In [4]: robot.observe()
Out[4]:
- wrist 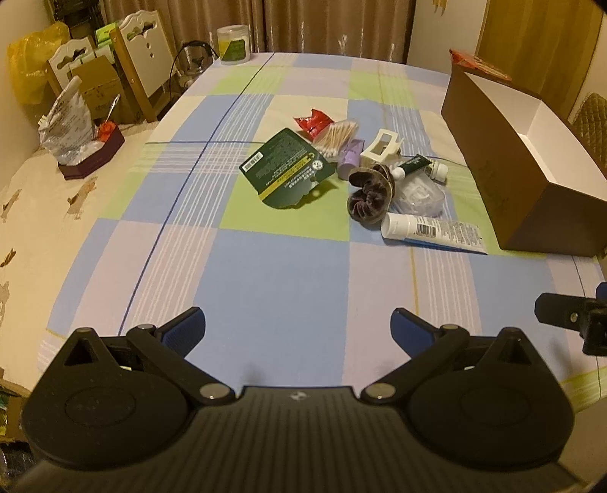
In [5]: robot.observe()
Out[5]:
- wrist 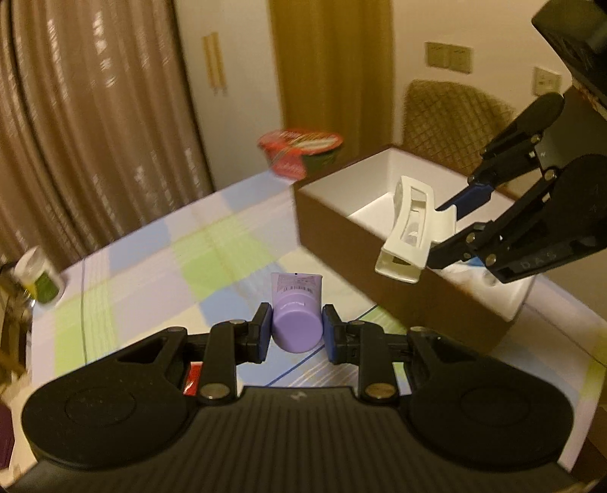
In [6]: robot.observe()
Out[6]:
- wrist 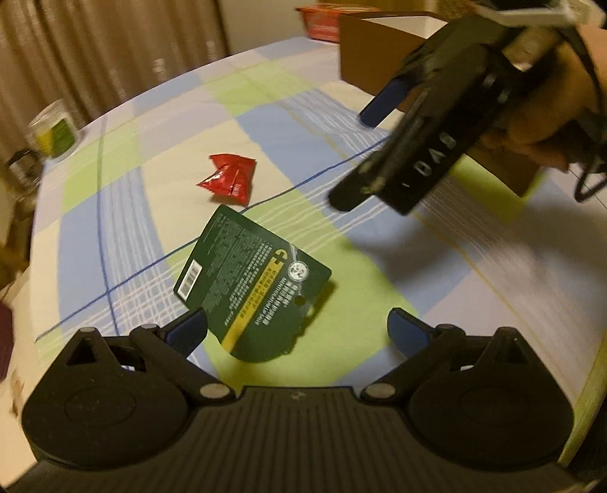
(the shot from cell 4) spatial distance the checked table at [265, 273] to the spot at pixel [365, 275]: 10 centimeters
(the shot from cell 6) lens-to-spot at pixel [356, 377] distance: 17 centimeters
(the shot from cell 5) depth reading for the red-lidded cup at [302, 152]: 56 centimeters
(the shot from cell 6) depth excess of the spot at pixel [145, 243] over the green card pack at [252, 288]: 6 centimeters
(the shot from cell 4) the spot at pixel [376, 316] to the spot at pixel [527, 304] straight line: 20 centimeters
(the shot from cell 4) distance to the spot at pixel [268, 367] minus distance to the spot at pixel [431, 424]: 18 centimeters
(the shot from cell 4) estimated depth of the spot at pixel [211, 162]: 38 centimeters
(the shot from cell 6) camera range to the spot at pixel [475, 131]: 9 centimeters
